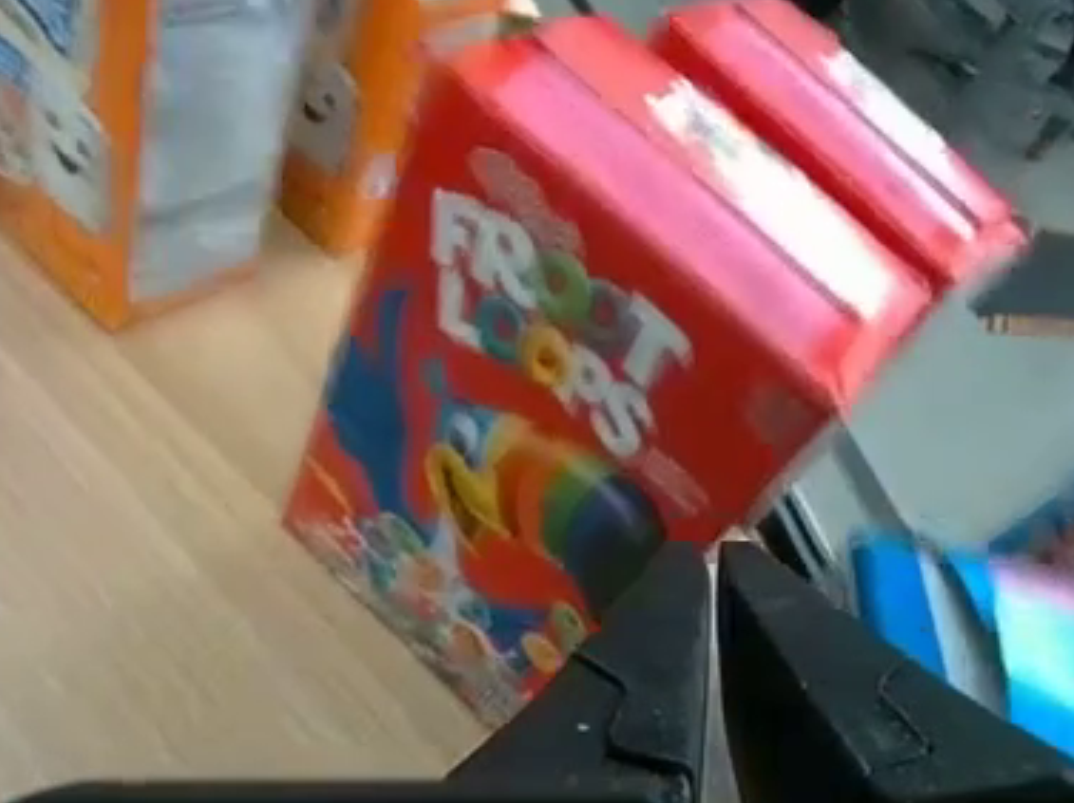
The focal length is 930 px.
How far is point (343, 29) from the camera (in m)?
0.22
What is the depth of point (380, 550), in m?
0.18
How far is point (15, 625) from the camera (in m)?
0.17
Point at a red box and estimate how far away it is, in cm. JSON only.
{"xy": [636, 311], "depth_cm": 12.6}
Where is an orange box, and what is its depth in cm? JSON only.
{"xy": [106, 38], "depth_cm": 16.7}
